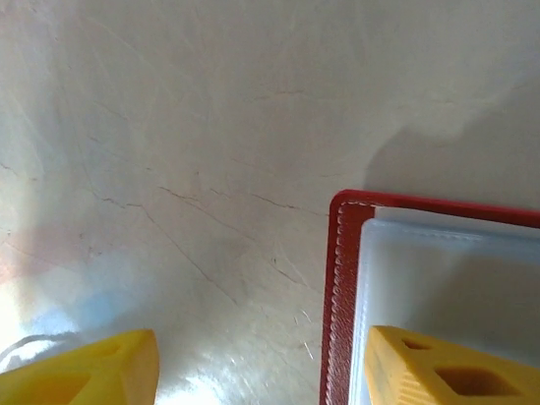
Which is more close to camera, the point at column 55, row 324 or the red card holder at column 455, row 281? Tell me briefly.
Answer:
the red card holder at column 455, row 281
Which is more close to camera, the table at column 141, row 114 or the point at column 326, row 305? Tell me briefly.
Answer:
the point at column 326, row 305
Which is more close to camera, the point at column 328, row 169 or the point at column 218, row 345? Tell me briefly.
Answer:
the point at column 328, row 169
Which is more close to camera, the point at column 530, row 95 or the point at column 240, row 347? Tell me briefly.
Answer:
the point at column 530, row 95
